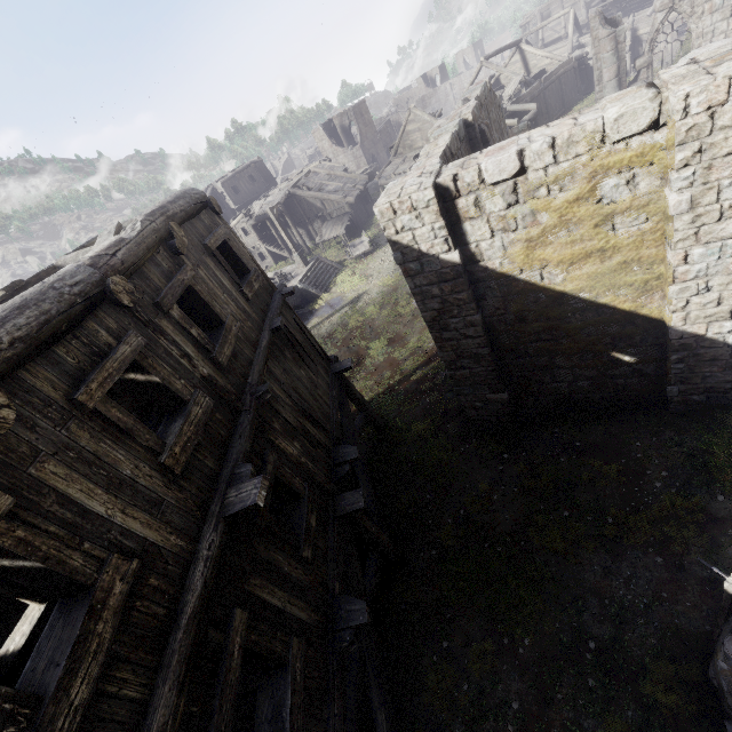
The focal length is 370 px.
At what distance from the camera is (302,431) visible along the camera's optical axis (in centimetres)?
748

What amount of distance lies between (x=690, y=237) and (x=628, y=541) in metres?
5.66

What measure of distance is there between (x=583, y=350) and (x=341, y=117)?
55.9m

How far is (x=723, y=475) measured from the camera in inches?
263

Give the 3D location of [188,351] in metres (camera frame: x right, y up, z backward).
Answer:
(-2.69, 0.22, -5.53)

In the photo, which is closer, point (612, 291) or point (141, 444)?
point (141, 444)

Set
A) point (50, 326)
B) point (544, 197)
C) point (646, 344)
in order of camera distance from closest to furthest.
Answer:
1. point (50, 326)
2. point (544, 197)
3. point (646, 344)

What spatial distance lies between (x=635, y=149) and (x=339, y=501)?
782 centimetres

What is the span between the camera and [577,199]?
6.27 meters

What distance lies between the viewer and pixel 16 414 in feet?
10.5

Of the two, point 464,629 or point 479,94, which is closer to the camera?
point 464,629

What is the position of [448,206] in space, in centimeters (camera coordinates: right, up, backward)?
(161, 310, -711)

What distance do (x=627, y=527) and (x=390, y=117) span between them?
81.9m

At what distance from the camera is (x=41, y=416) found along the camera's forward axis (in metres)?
3.36

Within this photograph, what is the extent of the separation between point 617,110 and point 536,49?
3803 cm

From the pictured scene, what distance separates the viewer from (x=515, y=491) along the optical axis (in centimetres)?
938

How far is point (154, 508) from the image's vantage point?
3.95 metres

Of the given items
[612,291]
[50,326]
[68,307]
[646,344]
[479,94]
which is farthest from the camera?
[479,94]

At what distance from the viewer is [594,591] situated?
6863mm

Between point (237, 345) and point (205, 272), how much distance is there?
1.50m

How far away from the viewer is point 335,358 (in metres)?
11.7

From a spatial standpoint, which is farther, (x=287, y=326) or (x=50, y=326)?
(x=287, y=326)

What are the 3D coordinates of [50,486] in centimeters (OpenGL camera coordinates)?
(-274, -105, -318)
